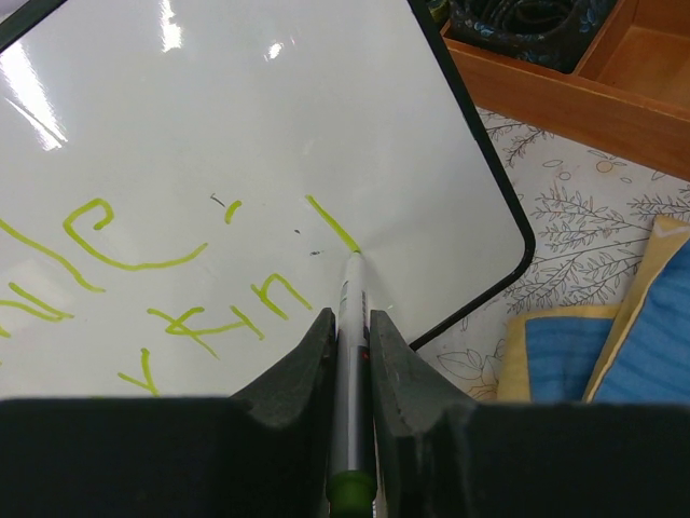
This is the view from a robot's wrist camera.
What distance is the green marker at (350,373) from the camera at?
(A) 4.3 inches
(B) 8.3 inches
A

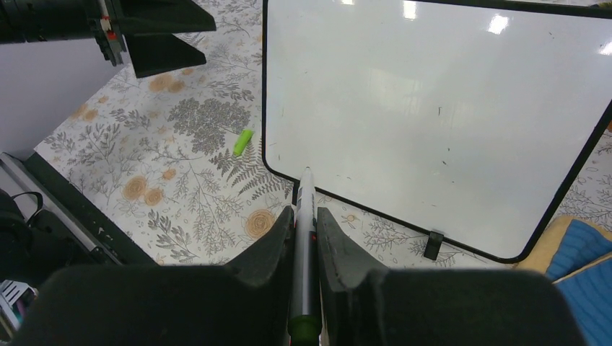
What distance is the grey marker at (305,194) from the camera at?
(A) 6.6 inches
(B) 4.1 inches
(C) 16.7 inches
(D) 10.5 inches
A

